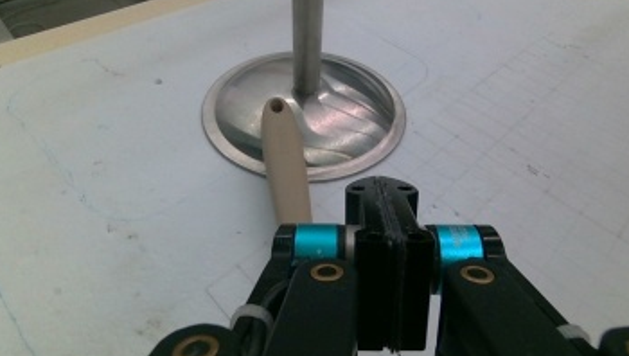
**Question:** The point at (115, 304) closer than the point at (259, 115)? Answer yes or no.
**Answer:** Yes

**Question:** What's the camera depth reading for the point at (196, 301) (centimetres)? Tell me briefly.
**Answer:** 19.1 cm from the camera.

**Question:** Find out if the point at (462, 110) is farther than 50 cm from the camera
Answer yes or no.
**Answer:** No

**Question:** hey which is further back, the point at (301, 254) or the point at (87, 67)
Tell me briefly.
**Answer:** The point at (87, 67), by depth.

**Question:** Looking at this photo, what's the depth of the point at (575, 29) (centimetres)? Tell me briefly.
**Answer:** 40.5 cm from the camera.

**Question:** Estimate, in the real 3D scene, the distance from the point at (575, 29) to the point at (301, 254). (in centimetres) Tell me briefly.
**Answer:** Estimated: 46.8 cm.

